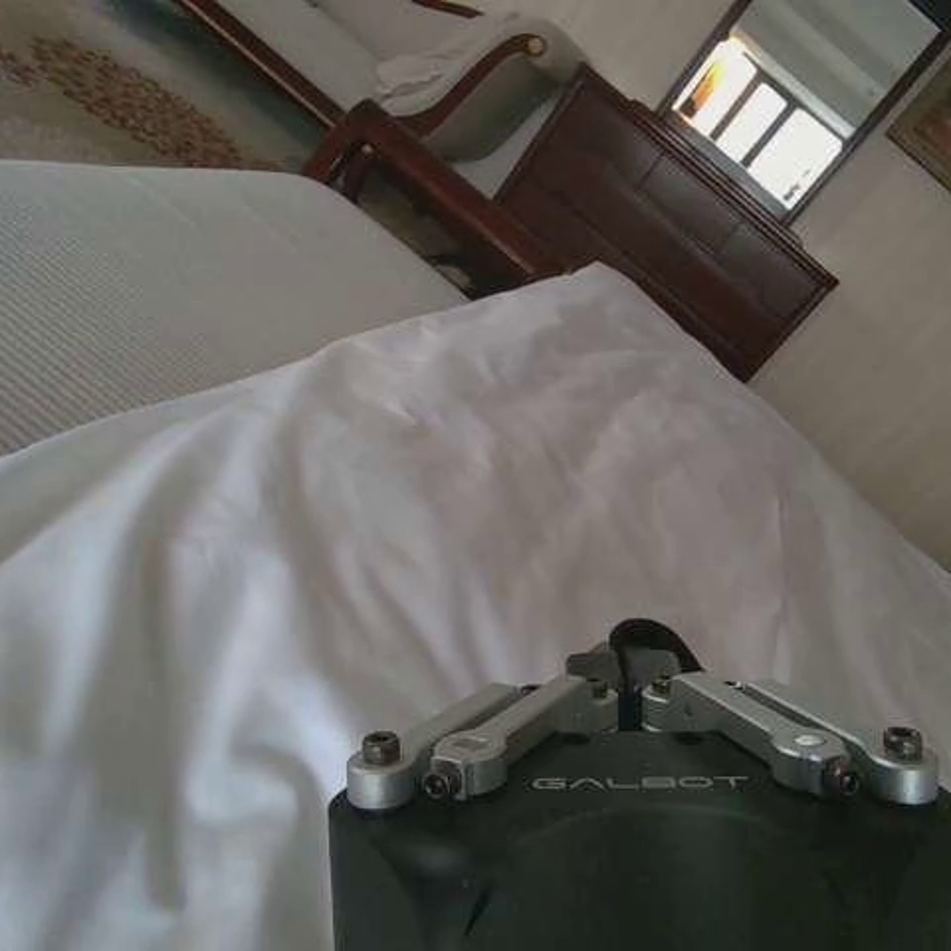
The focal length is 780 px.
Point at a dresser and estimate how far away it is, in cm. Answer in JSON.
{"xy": [613, 187], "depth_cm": 276.9}
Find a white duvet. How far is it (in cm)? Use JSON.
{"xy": [211, 585], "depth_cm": 32.0}
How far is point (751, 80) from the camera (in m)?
2.951
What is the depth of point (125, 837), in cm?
23.8
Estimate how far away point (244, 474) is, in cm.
38.2
